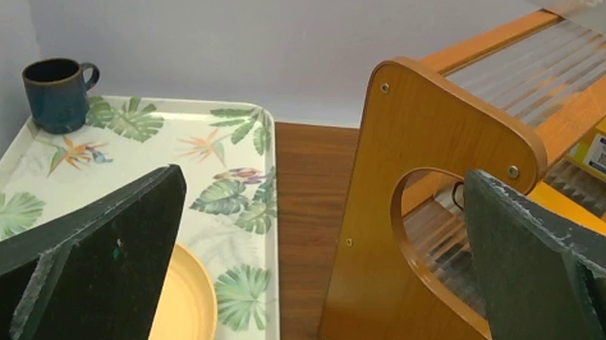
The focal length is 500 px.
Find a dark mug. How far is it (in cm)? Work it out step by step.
Position in the image: (58, 93)
Edge pixels: (60, 58), (60, 134)
Apparent size = 134 - 58 = 76 px
True size ~ 9.6 cm
Distance from the camera = focal length * true size / apparent size = 500 * 9.6 / 76 = 63.2 cm
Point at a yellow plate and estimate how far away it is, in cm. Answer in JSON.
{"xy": [182, 326], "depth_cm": 43.3}
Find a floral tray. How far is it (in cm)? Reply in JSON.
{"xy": [226, 160], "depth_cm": 62.8}
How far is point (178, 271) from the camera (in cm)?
47.1
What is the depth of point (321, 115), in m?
0.746
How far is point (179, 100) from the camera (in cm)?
69.4
